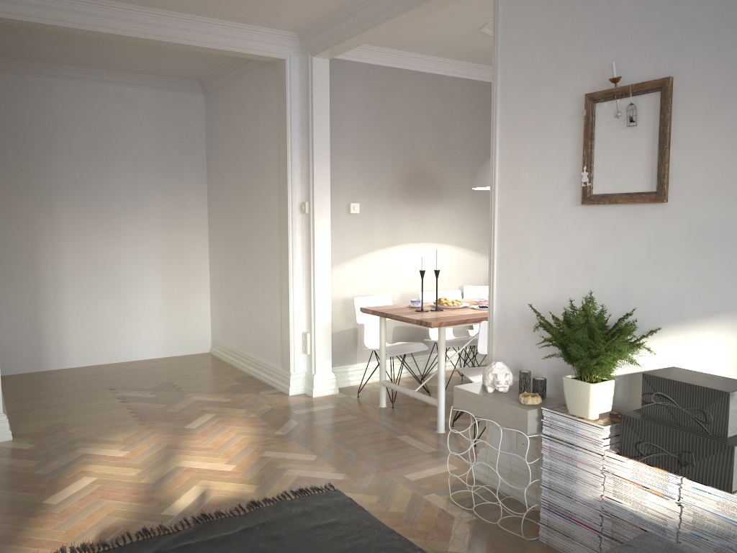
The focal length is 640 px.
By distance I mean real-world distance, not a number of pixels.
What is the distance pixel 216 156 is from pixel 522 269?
4.10 m

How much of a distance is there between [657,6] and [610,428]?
1626 millimetres

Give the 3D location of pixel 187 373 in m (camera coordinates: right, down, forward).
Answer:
(-1.66, 0.79, 5.84)

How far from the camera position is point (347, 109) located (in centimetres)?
518

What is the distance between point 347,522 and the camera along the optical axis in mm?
2921

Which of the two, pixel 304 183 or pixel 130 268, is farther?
pixel 130 268

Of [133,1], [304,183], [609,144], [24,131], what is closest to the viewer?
[609,144]

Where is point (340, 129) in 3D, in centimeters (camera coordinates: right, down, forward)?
(-23, -127, 516)

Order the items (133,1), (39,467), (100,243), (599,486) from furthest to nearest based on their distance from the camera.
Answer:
(100,243) > (133,1) > (39,467) > (599,486)

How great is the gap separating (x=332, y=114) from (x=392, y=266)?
4.49 feet

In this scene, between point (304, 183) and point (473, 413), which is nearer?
point (473, 413)

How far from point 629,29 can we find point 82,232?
514 cm

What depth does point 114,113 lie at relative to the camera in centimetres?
609

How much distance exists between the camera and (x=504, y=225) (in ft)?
10.5

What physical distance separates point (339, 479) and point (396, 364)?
2270 millimetres

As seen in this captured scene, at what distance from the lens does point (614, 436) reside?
248cm

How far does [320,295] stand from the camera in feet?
16.5

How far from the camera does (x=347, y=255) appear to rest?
5.30 meters

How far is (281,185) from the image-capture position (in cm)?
506

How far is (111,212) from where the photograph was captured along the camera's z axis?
615 centimetres

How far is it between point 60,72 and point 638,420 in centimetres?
567

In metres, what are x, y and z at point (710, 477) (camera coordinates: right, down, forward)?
(1.13, 0.63, 2.11)

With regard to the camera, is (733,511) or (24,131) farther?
(24,131)
